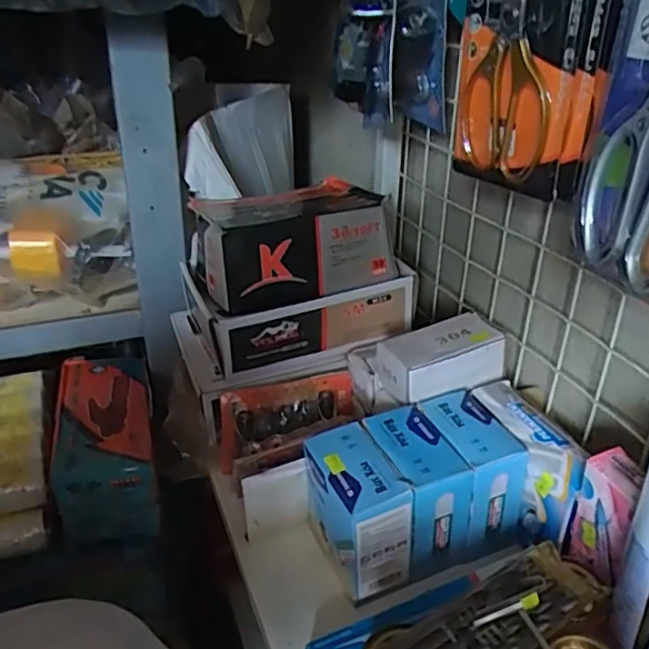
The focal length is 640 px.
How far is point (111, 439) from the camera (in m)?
0.692
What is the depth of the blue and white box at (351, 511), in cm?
53.3
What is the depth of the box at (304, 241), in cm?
70.5
